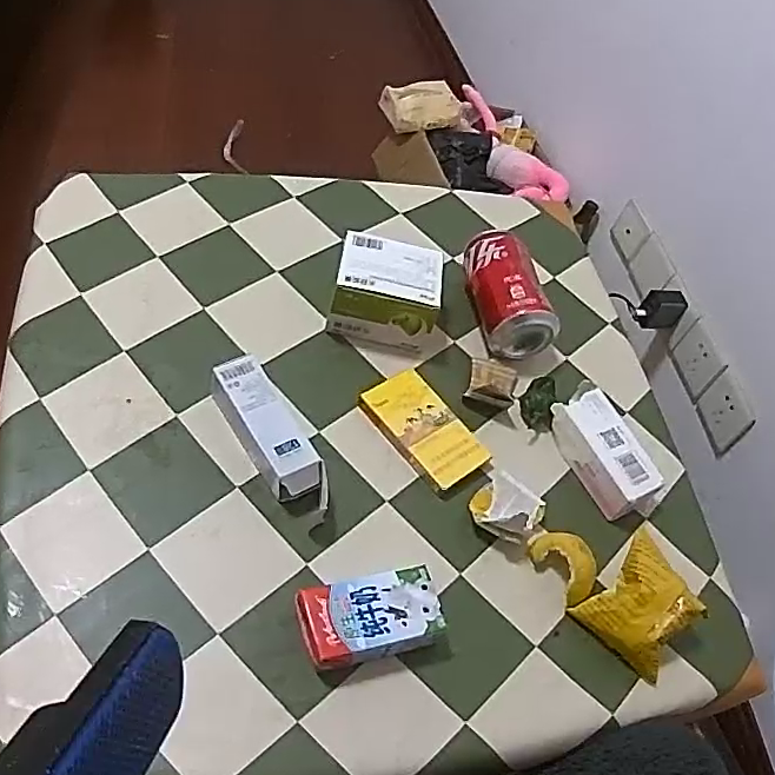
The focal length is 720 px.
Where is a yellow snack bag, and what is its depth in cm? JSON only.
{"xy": [636, 600], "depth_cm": 48.5}
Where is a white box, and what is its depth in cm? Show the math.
Pixel: (609, 455)
Opposite edges: (579, 475), (636, 434)
Apparent span = sqrt((636 - 579)^2 + (475 - 434)^2) = 70 px
Real span ≈ 5.9 cm
Distance = focal length * real span / apparent span = 720 * 5.9 / 70 = 60.7 cm
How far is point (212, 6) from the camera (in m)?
1.673
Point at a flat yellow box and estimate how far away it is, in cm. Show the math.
Pixel: (426, 431)
Opposite edges: (382, 383), (468, 476)
Apparent span = sqrt((468 - 382)^2 + (476 - 383)^2) = 127 px
Real span ≈ 9.9 cm
Distance = focal length * real span / apparent span = 720 * 9.9 / 127 = 56.1 cm
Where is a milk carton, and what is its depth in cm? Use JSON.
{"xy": [371, 617], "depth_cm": 42.8}
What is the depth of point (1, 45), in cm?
131.7
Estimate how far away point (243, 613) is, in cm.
43.6
